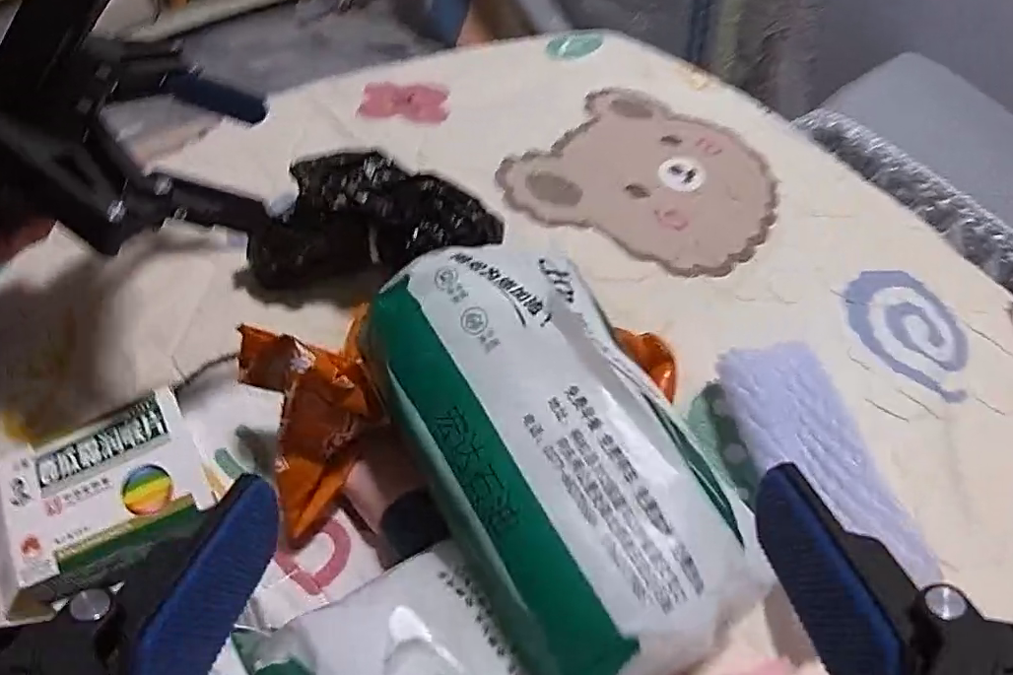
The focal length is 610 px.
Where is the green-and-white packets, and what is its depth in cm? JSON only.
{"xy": [565, 457], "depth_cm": 17.8}
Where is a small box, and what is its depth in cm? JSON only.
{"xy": [106, 502], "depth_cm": 19.6}
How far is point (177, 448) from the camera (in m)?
0.221
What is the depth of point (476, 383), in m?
0.194
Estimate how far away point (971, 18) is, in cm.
125.1
